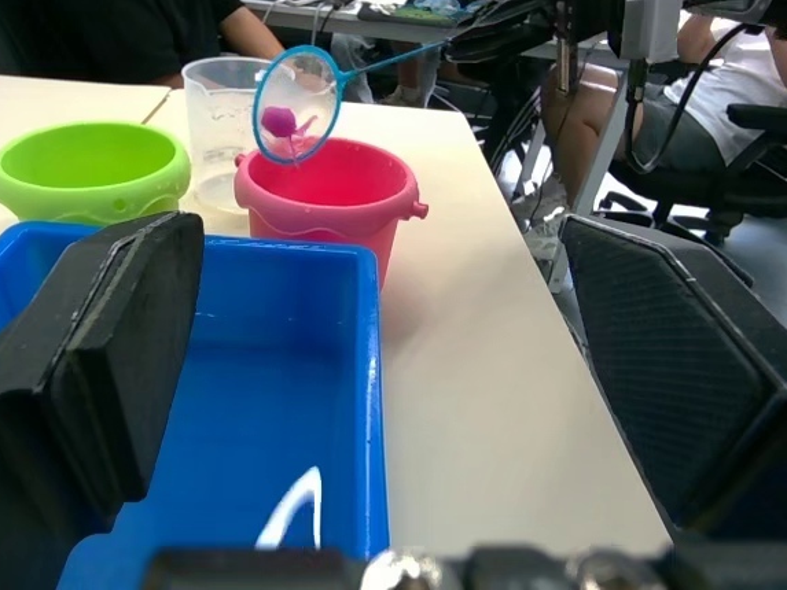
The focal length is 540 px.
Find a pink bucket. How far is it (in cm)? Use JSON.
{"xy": [349, 195], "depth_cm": 37.5}
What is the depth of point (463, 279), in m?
0.398
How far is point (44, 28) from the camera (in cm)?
89.4
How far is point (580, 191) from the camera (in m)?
1.332
